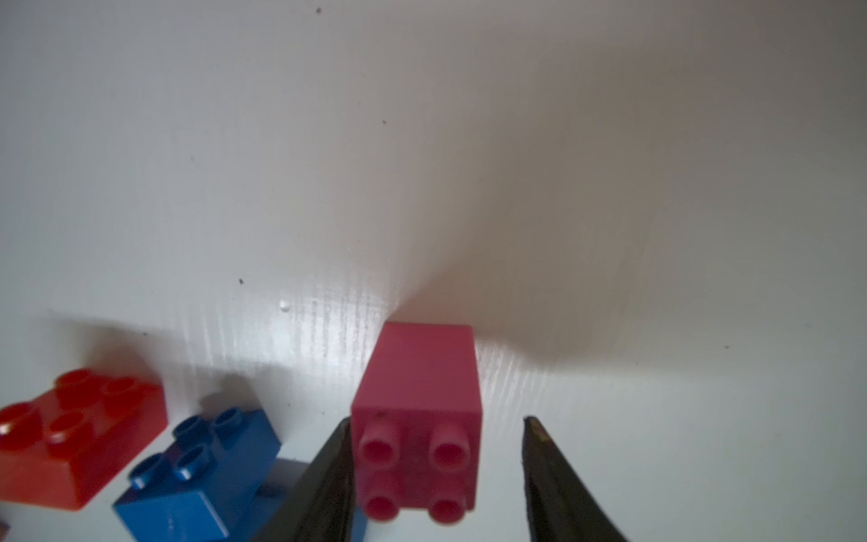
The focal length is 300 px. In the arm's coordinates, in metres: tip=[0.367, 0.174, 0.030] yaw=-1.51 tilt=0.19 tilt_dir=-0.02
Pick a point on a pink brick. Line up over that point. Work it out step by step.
Pink brick: at (418, 371)
Spot straight below the gripper: (440, 439)
Error right in the image ≈ -0.006 m
Error up in the image ≈ 0.026 m
Image right, in the arm's axes = (cos(yaw), sin(yaw)) = (cos(-1.51), sin(-1.51)) = (0.061, -0.998)
Image up, in the arm's axes = (-sin(yaw), cos(yaw)) = (0.998, 0.061)
Move = error right × image right + error up × image up = -0.006 × (0.061, -0.998) + 0.026 × (0.998, 0.061) = (0.026, 0.008) m
Target = tip + move = (0.367, 0.174) + (0.026, 0.008) = (0.393, 0.182) m
Distance to move = √(0.026² + 0.008²) = 0.027 m
Lined up already (within 0.02 m)? 0.027 ≥ 0.02, so no
